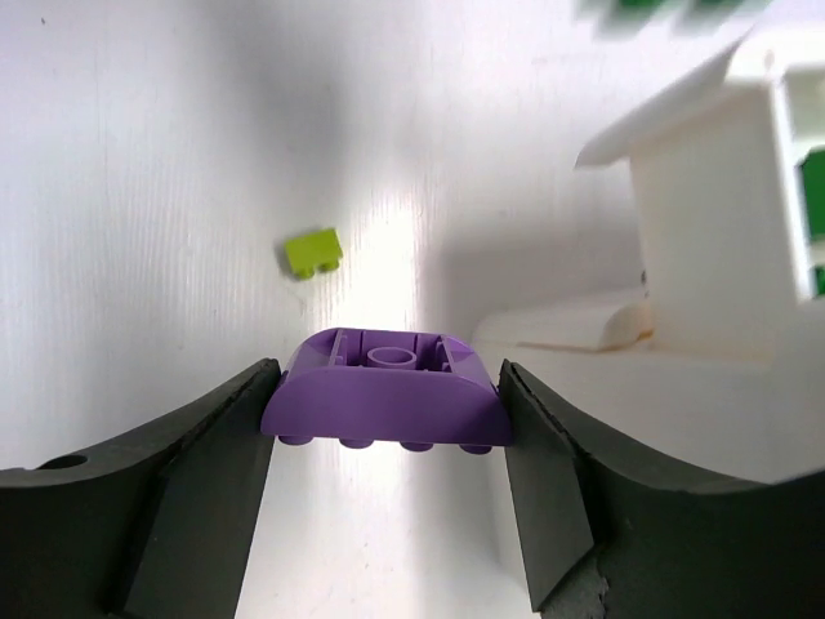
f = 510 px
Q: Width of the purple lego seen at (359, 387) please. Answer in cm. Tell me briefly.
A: The purple lego seen at (359, 387) has a width of 5.3 cm.
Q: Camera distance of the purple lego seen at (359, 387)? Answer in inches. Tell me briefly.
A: The camera sees the purple lego seen at (359, 387) at a depth of 4.8 in.
